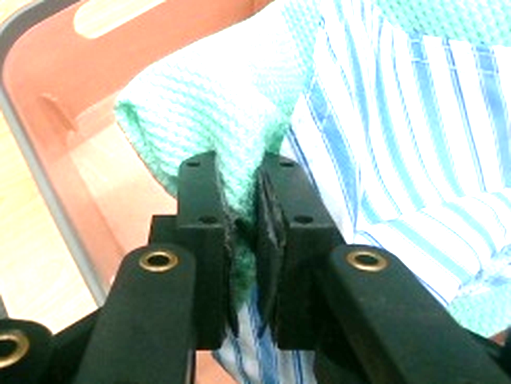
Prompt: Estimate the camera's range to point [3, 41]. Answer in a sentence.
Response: As far as I can tell, point [3, 41] is 0.227 metres from the camera.

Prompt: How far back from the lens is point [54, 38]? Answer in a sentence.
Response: From where the picture was taken, point [54, 38] is about 0.254 metres away.

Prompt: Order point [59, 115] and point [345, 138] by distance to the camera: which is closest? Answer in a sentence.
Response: Of point [59, 115] and point [345, 138], the one in front from the camera's view is point [345, 138].

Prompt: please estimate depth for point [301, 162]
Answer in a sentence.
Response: The distance between the camera and point [301, 162] comes out to 0.108 metres.

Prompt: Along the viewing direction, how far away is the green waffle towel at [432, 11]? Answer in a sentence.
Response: The depth of the green waffle towel at [432, 11] is 0.121 metres.

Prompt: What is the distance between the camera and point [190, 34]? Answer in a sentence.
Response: The range from the camera to point [190, 34] is 0.313 metres.

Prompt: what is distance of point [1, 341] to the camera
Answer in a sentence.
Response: Point [1, 341] lies at roughly 0.057 metres from the camera.

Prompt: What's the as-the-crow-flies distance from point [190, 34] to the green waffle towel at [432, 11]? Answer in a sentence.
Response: Between point [190, 34] and the green waffle towel at [432, 11], the distance is 0.222 metres.

